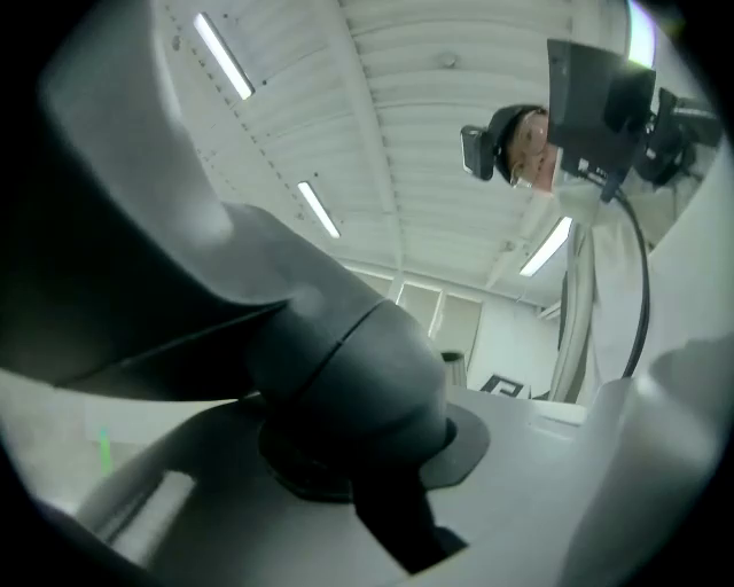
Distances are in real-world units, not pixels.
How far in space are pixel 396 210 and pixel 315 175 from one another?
4.318 ft

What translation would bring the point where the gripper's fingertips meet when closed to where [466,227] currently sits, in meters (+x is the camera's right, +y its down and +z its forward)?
(1.350, -0.934, 1.968)

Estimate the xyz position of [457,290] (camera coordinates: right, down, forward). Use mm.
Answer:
(1843, -33, 3270)

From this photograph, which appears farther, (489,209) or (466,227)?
(466,227)

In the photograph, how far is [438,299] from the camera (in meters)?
3.36

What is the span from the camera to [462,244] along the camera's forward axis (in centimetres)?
236.9

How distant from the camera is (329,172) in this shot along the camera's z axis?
2126 mm

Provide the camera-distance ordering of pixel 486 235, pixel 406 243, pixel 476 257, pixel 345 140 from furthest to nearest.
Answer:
pixel 406 243, pixel 476 257, pixel 486 235, pixel 345 140

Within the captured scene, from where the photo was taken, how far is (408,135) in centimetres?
134.4

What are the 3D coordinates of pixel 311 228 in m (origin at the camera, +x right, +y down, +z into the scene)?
(-1.223, -1.427, 3.652)

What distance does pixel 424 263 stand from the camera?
3.21 m

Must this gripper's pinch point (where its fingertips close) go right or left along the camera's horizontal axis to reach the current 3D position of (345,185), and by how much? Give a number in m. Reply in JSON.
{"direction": "left", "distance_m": 0.300}

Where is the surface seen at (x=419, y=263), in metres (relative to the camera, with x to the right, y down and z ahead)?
(1.042, -0.574, 3.283)

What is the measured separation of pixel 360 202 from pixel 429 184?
1.09 meters

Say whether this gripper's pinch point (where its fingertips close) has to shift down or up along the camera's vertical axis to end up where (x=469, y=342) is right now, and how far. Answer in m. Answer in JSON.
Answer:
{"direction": "down", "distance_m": 0.890}

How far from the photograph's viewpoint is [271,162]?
2.19 m

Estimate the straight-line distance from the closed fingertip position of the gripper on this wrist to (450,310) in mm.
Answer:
3564

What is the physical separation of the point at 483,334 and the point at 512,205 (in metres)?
2.27

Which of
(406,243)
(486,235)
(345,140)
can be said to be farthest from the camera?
(406,243)

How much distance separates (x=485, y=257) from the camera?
233.3 cm

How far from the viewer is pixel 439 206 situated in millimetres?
2001

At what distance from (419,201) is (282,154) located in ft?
6.87

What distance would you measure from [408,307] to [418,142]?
9.355 feet

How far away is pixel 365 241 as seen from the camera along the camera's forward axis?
3.41m

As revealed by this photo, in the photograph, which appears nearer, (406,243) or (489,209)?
(489,209)

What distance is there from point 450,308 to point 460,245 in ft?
4.46

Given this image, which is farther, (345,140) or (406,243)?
(406,243)
